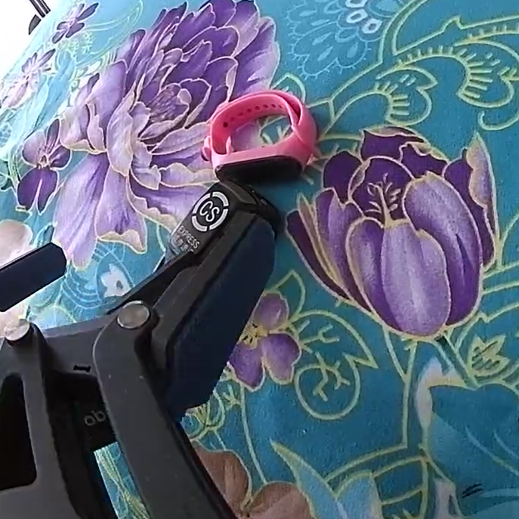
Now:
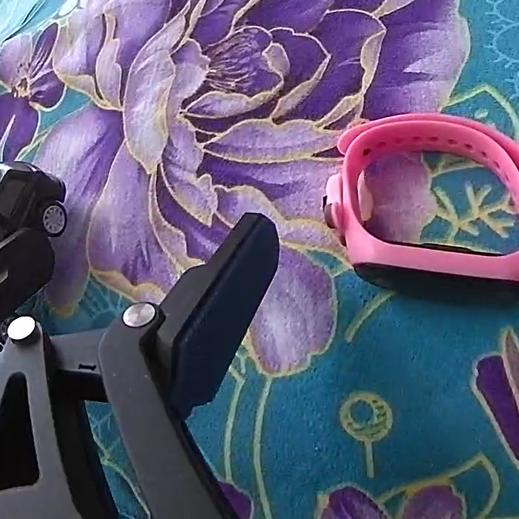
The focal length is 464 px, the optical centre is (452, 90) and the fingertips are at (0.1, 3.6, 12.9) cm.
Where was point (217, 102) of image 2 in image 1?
[156, 128]
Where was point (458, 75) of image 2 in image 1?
[273, 73]
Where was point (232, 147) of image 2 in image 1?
[165, 147]
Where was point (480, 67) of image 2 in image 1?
[284, 65]
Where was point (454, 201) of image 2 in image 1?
[271, 137]
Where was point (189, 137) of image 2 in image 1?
[143, 150]
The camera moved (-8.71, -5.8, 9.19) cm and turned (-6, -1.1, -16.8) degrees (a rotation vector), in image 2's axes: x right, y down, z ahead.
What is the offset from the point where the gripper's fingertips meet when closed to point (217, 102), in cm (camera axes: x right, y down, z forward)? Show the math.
Same point in image 1: (156, 128)
Lens distortion: too large to triangulate
Estimated depth ≈ 14.8 cm
Right of the camera ≈ -8.2 cm
Down from the camera ≈ 0.4 cm
Offset = (right, down, depth) − fingertips = (-8.2, 0.4, 14.8) − (0.1, 3.6, 12.9) = (-8.3, -3.2, 1.9) cm
Between the fingers? no
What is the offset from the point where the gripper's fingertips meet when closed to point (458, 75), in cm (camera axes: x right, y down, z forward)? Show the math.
Same point in image 1: (273, 73)
Lens distortion: too large to triangulate
Estimated depth ≈ 15.4 cm
Right of the camera = (x − centre x) × depth ÷ focal length = (458 − 452) × 15.4 ÷ 464 = 0.2 cm
Down from the camera = (y − centre y) × depth ÷ focal length = (75 − 90) × 15.4 ÷ 464 = -0.5 cm
Offset = (right, down, depth) − fingertips = (0.2, -0.5, 15.4) − (0.1, 3.6, 12.9) = (0.1, -4.1, 2.5) cm
Between the fingers? no
